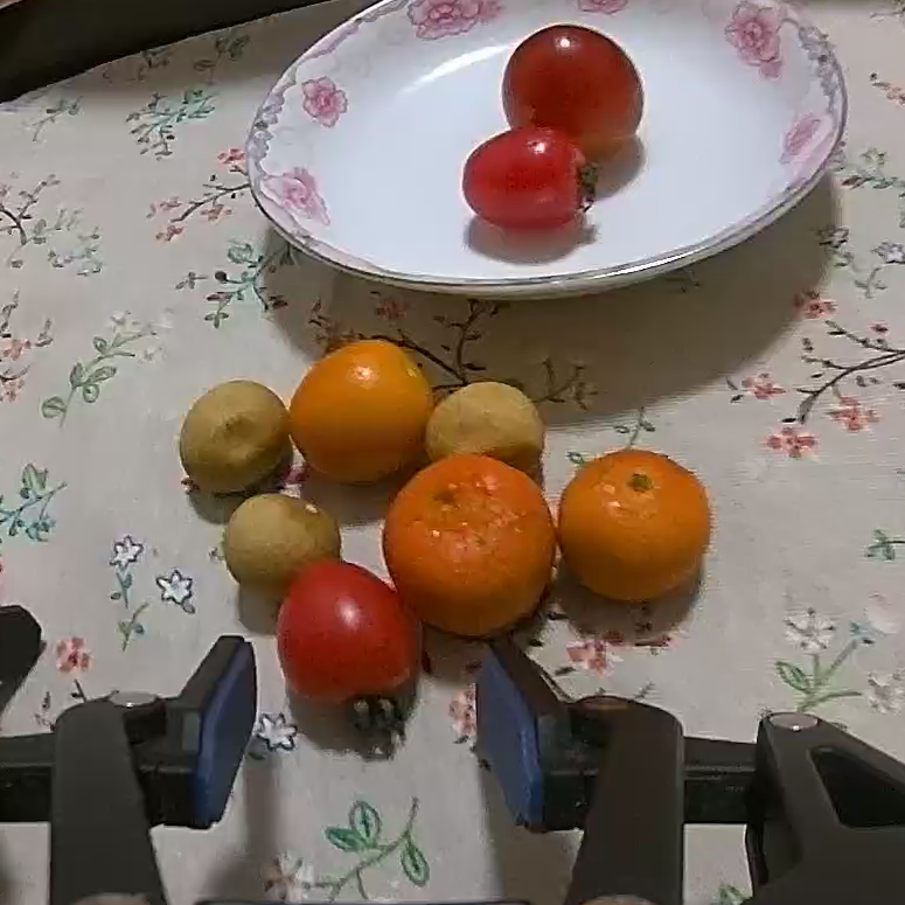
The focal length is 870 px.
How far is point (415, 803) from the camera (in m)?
0.17
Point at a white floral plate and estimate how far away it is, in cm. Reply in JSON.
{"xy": [357, 145], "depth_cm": 28.2}
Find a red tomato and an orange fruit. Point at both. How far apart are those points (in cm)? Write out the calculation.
Red tomato: pixel (572, 82), depth: about 22.7 cm
Orange fruit: pixel (468, 535), depth: about 16.9 cm
Offset across the image: about 12.9 cm
Depth offset = 22.7 - 16.9 = 5.8 cm
Distance = sqrt(offset across the image^2 + depth offset^2) = sqrt(12.9^2 + 5.8^2) = 14.1 cm
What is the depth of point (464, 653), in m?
0.18
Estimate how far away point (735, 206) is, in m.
0.22
